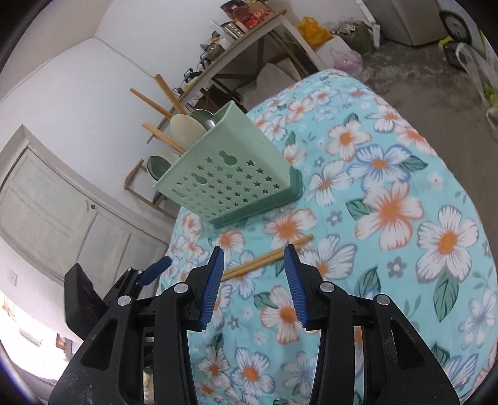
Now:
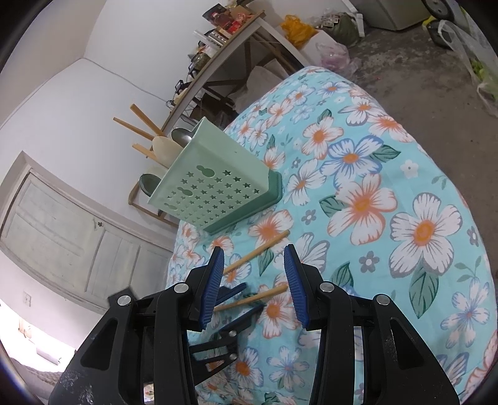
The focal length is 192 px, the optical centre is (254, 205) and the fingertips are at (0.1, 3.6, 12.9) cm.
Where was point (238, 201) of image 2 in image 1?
[255, 194]
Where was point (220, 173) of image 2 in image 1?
[244, 162]
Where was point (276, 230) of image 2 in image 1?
[297, 229]
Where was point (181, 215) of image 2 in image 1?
[189, 204]
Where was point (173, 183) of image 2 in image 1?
[187, 168]
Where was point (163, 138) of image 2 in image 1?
[186, 116]
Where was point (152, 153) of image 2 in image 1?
[164, 135]
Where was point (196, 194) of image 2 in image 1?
[211, 182]
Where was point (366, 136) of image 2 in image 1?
[395, 145]
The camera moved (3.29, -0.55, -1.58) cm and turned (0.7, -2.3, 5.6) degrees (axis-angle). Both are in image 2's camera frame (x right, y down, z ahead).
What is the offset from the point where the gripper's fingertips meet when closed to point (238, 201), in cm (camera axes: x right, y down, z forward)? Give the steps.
Match in image 1: (255, 194)
Lens distortion: small
Without the rotation = (255, 194) rotated by (-0.7, 2.3, -5.6) degrees = (262, 196)
Disparity in x = 262 - 238 = 24 px
Pixels from centre = 262 - 254 = 8 px
Depth = (focal length · move right - pixels from centre · move ahead) / disparity = (192 · 3.29 - 8 · (-1.58)) / 24 = (631.68 - (-12.64)) / 24 = 644.32 / 24 = 26.8 cm
Right of the camera = (x - centre x) · depth / focal length = (238 - 254) · 26.8 / 192 = -2.2 cm
Down from the camera = (y - centre y) · depth / focal length = (201 - 205) · 26.8 / 192 = -0.6 cm
From the fingertips = (right, down, depth) - fingertips = (-2.2, -0.6, 26.8) - (0.1, 3.6, 12.9) = (-2.3, -4.2, 13.9) cm
Between the fingers? no
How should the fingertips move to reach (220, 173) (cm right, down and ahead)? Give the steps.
Match in image 1: (244, 162)
Lens distortion: small
Without the rotation = (244, 162) rotated by (-0.7, 2.3, -5.6) degrees = (248, 165)
Disparity in x = 248 - 220 = 28 px
Pixels from centre = 248 - 254 = -6 px
Depth = (focal length · move right - pixels from centre · move ahead) / disparity = (192 · 3.29 - (-6) · (-1.58)) / 28 = (631.68 - 9.48) / 28 = 622.2 / 28 = 22.2 cm
Right of the camera = (x - centre x) · depth / focal length = (220 - 254) · 22.2 / 192 = -3.9 cm
Down from the camera = (y - centre y) · depth / focal length = (173 - 205) · 22.2 / 192 = -3.7 cm
From the fingertips = (right, down, depth) - fingertips = (-3.9, -3.7, 22.2) - (0.1, 3.6, 12.9) = (-4.0, -7.3, 9.3) cm
Between the fingers? no
